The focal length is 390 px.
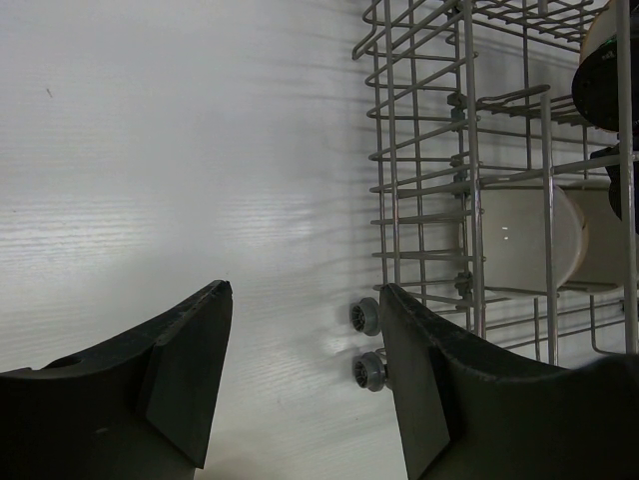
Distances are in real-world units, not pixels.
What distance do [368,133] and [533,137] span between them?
21.9 centimetres

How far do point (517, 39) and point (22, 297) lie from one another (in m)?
0.564

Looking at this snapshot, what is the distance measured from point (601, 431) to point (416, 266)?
379 mm

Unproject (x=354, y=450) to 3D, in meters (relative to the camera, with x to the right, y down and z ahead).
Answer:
(0.032, 0.199, 0.378)

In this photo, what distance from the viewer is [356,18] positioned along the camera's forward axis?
1.281 feet

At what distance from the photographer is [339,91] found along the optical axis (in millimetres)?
381

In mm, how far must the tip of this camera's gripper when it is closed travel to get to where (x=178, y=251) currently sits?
198

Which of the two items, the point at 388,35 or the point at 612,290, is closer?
the point at 388,35

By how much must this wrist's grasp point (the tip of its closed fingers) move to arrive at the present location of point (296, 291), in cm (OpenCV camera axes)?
(-1.8, 2.5, 20.7)

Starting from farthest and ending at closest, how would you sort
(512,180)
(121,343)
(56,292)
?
(512,180)
(56,292)
(121,343)

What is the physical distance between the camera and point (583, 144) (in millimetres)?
502

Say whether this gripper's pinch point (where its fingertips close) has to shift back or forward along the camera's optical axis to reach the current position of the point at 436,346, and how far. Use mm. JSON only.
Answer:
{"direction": "back", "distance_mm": 65}

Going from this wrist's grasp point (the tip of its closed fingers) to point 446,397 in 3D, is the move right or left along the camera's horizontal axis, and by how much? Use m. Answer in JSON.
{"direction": "right", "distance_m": 0.030}

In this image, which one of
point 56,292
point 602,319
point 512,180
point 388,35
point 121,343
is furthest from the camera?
point 602,319

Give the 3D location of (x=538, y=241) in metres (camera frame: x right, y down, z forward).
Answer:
(0.198, -0.004, 0.355)

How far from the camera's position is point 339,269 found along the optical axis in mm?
377

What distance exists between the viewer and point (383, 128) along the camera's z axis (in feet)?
1.305

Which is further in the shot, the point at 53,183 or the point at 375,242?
the point at 375,242

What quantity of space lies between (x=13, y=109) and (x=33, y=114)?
0.011 metres

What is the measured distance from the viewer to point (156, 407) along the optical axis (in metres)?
0.084

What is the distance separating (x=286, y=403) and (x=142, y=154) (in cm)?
24.3

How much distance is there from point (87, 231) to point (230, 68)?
7.00 inches

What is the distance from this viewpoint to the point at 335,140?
0.378 metres

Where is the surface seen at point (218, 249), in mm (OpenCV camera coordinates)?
(-87, 3, 328)

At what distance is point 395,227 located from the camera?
1.102 ft

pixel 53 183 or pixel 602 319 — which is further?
pixel 602 319

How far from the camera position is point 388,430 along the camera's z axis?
396mm
